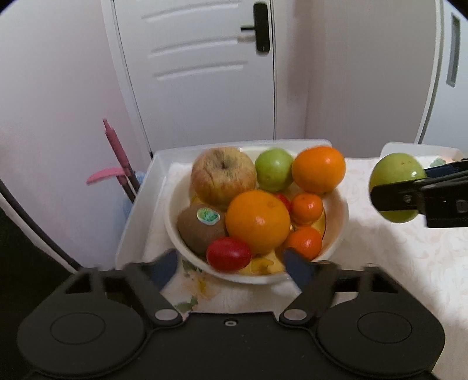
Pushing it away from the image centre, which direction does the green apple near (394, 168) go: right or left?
right

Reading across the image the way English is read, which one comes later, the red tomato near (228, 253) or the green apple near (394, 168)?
the green apple

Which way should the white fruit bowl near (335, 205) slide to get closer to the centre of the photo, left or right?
left

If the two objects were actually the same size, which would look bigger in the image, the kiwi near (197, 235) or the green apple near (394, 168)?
the green apple

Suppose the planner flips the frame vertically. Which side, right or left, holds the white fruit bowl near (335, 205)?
right

